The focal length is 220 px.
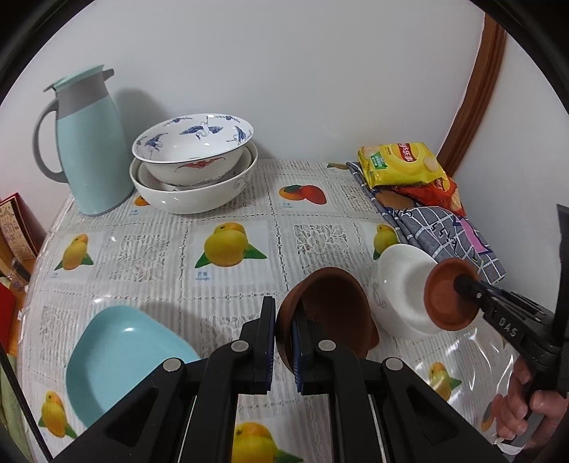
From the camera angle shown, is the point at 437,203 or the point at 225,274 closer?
the point at 225,274

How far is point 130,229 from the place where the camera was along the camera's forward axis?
0.260 meters

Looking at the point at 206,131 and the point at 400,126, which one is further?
the point at 400,126

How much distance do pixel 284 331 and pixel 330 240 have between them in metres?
0.221

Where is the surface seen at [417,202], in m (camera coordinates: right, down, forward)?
(0.307, -0.103, 0.416)

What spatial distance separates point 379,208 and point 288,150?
0.220m

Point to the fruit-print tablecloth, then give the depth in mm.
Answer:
(228, 246), 267 mm

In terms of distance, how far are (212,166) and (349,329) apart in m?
0.226

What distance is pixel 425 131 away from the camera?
0.435 m

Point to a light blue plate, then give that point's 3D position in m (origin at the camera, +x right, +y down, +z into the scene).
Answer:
(121, 356), at (-0.158, 0.108, 0.154)

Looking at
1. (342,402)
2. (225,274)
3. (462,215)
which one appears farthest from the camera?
(462,215)

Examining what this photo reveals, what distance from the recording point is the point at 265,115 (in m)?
0.359

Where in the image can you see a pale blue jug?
(89, 142)

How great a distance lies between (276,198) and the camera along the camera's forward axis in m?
0.343

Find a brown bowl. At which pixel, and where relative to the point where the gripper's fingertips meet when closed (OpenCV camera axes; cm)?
[331,306], offset (3.2, 0.3, 0.3)

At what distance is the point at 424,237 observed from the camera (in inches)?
11.05

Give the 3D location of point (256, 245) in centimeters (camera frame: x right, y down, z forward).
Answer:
(-3.1, -0.3, 27.7)

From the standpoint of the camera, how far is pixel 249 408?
0.162 m

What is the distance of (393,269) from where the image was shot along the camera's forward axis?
25.4 centimetres

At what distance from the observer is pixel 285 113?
364mm

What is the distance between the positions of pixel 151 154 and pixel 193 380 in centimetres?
33.3
